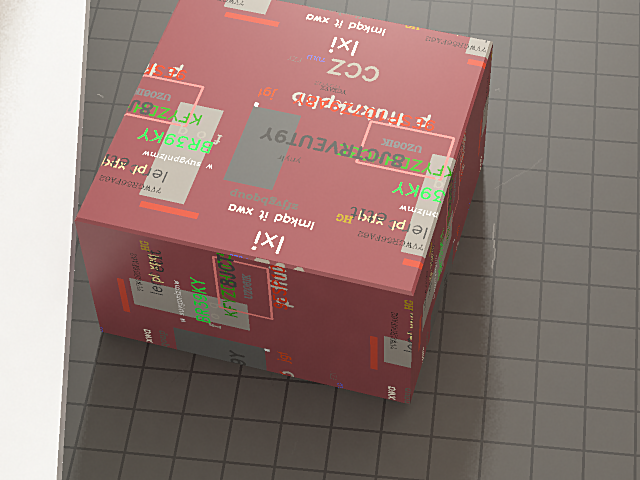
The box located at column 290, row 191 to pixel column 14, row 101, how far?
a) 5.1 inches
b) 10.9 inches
a
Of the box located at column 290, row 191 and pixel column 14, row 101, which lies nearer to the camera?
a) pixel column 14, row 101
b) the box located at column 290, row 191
b
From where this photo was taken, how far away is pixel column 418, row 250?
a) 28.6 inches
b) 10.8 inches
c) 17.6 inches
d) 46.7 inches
c
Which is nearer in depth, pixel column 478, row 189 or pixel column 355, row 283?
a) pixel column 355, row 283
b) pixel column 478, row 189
a
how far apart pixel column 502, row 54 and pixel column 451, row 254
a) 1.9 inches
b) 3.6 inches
b
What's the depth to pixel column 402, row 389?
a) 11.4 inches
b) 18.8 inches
b
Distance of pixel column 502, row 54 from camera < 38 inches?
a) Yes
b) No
a
